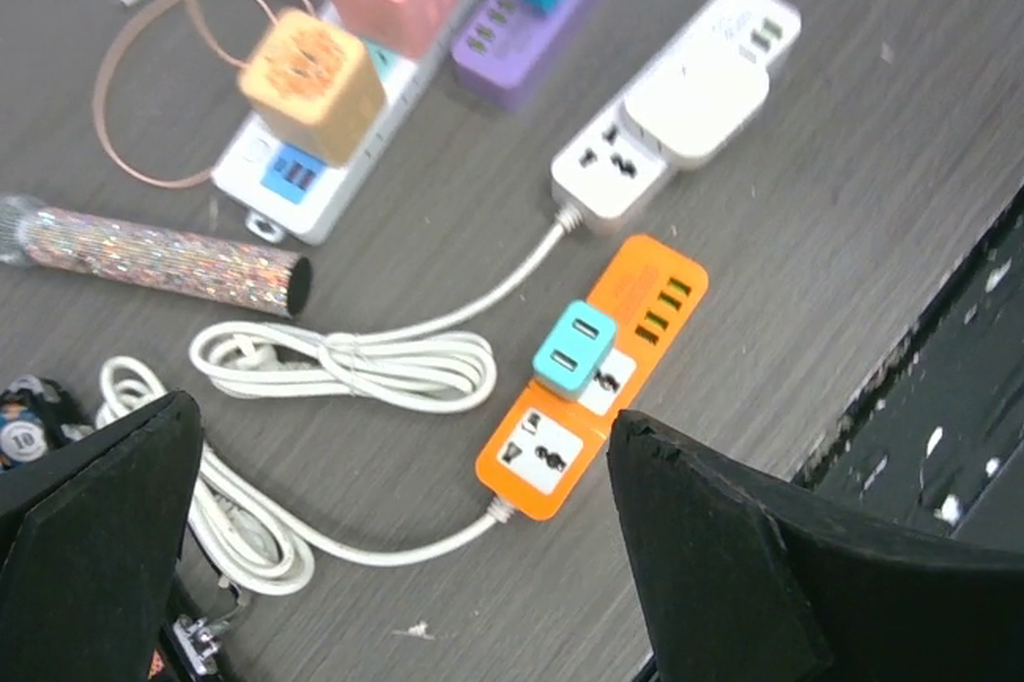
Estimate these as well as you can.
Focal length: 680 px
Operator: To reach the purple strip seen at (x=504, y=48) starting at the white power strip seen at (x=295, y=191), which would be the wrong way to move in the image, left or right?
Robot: left
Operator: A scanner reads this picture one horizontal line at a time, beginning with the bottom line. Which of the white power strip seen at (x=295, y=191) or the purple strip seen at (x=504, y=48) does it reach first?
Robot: the white power strip
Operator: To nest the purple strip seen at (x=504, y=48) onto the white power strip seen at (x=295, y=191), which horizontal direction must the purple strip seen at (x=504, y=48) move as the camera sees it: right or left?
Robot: left
